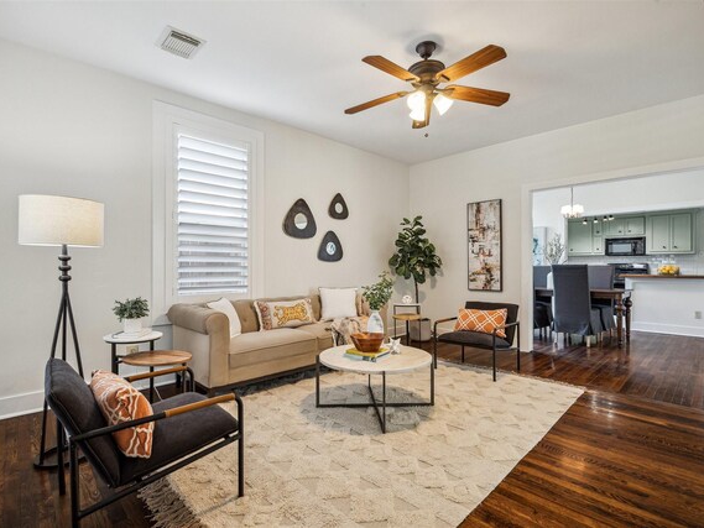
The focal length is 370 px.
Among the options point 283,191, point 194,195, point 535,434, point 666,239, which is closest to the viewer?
point 535,434

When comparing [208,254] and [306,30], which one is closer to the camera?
[306,30]

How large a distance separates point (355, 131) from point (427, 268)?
2557 millimetres

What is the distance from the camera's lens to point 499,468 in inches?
86.9

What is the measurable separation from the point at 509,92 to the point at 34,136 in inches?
172

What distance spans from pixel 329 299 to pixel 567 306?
3.40 metres

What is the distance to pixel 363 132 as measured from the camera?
16.5 feet

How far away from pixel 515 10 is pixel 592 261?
23.7 feet

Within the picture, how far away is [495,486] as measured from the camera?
203 centimetres

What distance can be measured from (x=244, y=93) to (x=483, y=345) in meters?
3.63

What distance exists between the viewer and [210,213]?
13.4 ft

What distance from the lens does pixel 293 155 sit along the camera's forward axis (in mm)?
4890

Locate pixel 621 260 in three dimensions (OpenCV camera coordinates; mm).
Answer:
(5667, -78, 7820)

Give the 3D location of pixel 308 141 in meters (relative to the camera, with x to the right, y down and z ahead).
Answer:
(-0.60, -1.68, 5.07)

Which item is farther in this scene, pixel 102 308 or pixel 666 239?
pixel 666 239

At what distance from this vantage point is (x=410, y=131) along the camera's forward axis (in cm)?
495

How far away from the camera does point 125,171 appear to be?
3518 millimetres

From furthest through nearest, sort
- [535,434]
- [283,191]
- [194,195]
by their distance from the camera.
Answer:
1. [283,191]
2. [194,195]
3. [535,434]

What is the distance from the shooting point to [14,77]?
2.97 metres

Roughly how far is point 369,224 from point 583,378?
3510 mm

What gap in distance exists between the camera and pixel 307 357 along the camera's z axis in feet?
12.6

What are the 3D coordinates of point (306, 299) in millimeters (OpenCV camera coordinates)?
(-560, 438, 4513)

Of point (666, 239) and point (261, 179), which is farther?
point (666, 239)
